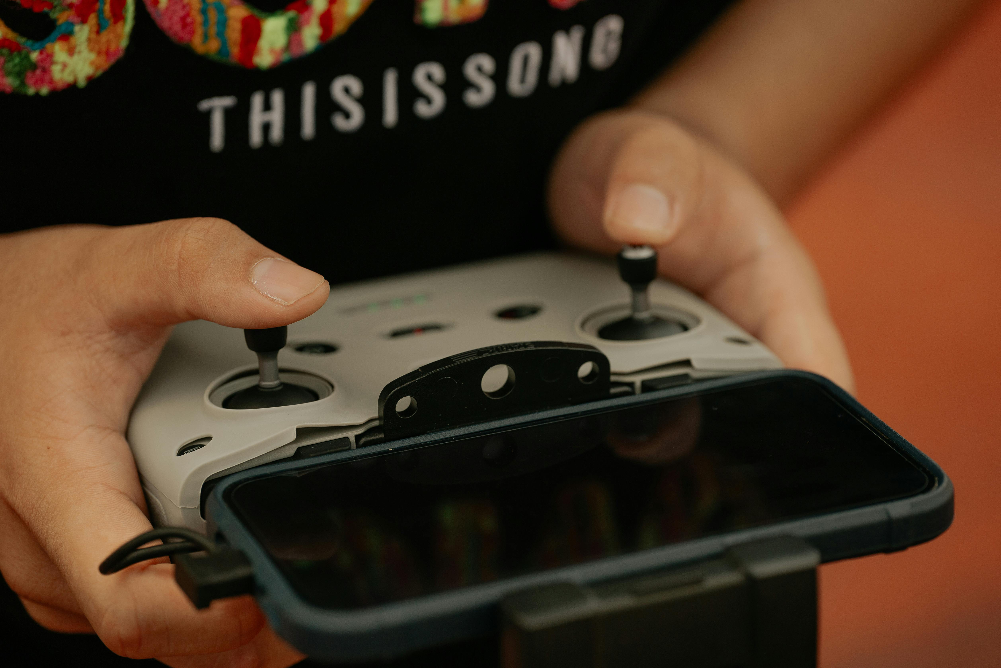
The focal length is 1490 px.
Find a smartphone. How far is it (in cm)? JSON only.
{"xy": [567, 506], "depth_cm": 30.1}
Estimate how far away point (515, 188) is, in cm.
47.6
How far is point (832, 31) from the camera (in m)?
0.52
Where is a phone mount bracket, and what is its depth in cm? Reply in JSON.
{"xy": [477, 404], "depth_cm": 33.4}
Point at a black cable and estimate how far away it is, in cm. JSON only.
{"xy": [155, 551], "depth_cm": 29.8}
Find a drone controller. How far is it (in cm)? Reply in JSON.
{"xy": [417, 366], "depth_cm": 36.3}
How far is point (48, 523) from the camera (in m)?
0.33
